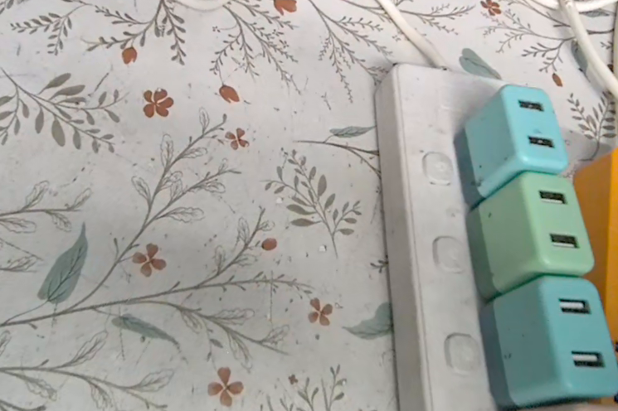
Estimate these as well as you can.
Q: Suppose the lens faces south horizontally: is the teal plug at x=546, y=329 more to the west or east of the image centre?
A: West.
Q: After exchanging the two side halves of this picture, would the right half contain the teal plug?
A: No.
